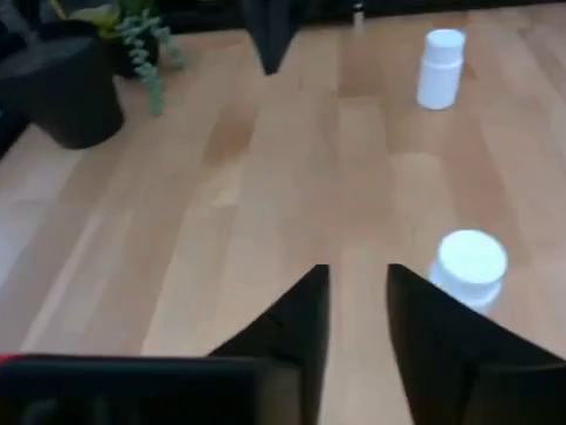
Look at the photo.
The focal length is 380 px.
The camera's distance to the spot at pixel column 346, row 259 comes out to 0.290 m.
The z-distance from the camera to the spot at pixel column 68, row 60 is 0.366 m.
Between the spot at pixel column 173, row 125 and the spot at pixel column 179, row 240, the object deeper in the scene is the spot at pixel column 173, row 125.
The distance between the lens and the spot at pixel column 410, row 25 is 0.516 m.
A straight line from the spot at pixel column 511, row 82 to the spot at pixel column 173, row 125 would be 0.379 m long.
The z-distance from the camera to the spot at pixel column 330, row 46 is 0.508 m.
In camera coordinates, the spot at pixel column 511, row 82 has a depth of 0.402 m.
Measured in 3D, the distance from the spot at pixel column 346, row 259 to the spot at pixel column 410, row 25 is 0.393 m.
